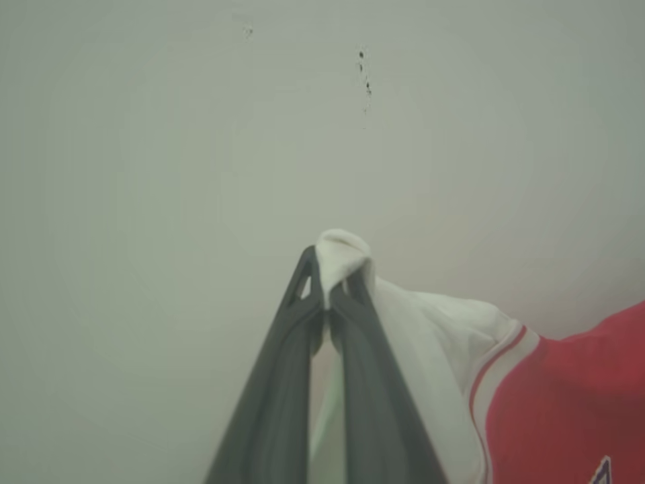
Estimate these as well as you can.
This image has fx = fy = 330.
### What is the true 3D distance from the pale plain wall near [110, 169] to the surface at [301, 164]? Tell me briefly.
approx 18.0 cm

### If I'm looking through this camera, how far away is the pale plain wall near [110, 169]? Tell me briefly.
Roughly 30.8 cm.

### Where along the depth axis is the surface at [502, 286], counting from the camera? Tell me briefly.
31.2 cm.

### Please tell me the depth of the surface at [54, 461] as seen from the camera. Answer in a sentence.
It's about 30.3 cm away.

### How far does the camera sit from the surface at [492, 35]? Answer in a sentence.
It's about 29.8 cm away.

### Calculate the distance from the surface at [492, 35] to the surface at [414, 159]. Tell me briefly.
~14.9 cm

